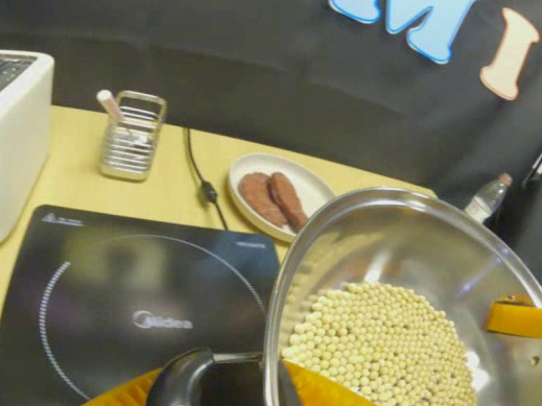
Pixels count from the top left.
(1) Find the distance between the point at (189, 232) and the camera. A rough figure will do.
Solution: 38 cm
(2) In this picture, how far from the camera is the black induction cooktop near (124, 306)? A rough figure will do.
Solution: 27 cm
(3) I need to know: is the point at (8, 16) over 90 cm from the camera? Return a boolean.
Solution: False
